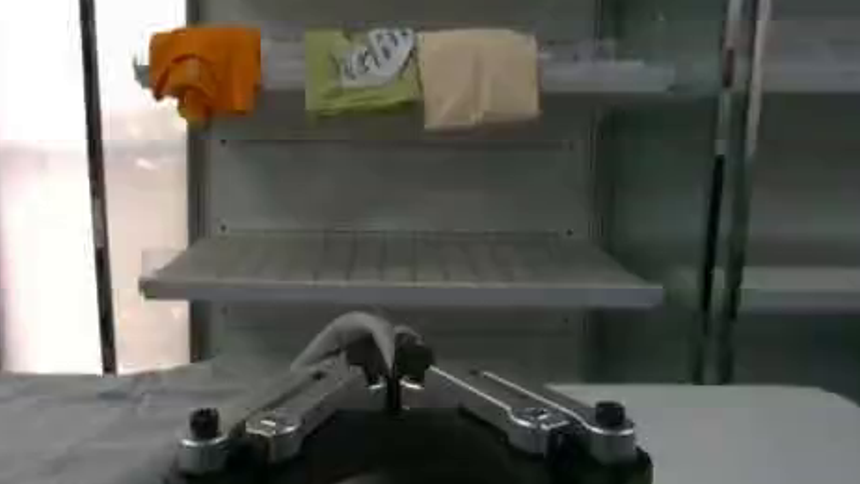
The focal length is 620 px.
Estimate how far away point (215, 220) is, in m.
1.434
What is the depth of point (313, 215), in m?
1.428
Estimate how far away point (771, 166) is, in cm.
137.0
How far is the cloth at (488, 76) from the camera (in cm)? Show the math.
Actual size ≈ 18.4 cm
Opposite edges: (424, 81), (537, 73)
Apparent size = √((537 - 424)² + (81 - 73)²) = 113 px
Depth = focal length × actual size / apparent size = 620 × 18.4 / 113 = 101.0 cm
